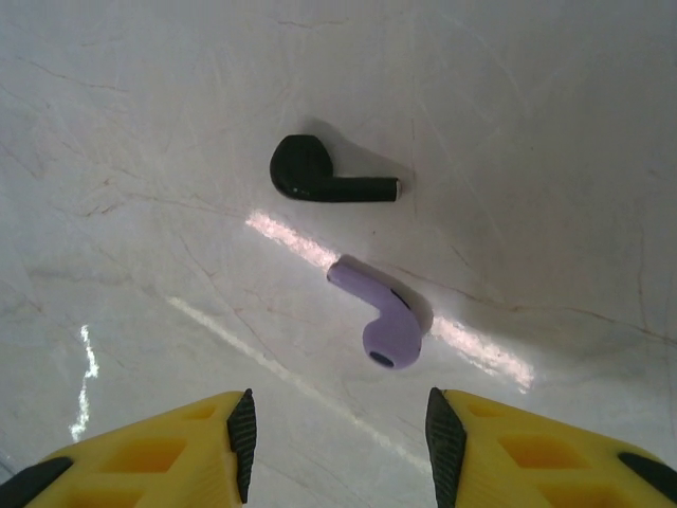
The earbud at pixel x=391, y=338 lies ahead of the gripper tips, along the gripper axis, by 1.7 centimeters.
To grasp the earbud at pixel x=391, y=338, the jaws have to slide right.
The up/down offset of the earbud at pixel x=391, y=338 from the tool axis, in the gripper's own frame, is 0.8 centimeters up.
